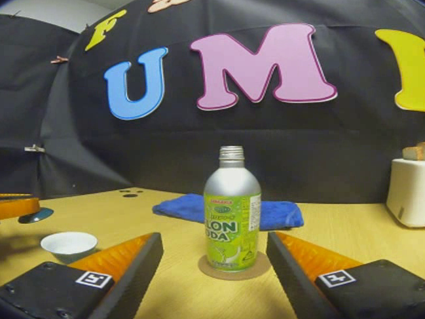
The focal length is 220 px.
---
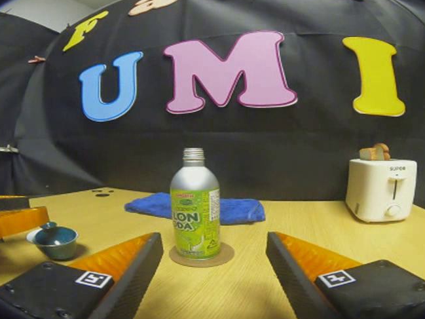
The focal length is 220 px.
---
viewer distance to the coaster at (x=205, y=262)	26.4 centimeters
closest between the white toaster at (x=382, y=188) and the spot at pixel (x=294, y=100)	the white toaster at (x=382, y=188)
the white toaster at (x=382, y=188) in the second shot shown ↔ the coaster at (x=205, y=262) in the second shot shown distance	37.8 centimeters
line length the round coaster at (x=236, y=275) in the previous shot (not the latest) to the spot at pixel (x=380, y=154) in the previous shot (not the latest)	45.9 centimeters
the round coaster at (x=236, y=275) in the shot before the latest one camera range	22.6 centimeters
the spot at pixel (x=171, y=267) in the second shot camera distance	25.6 centimeters
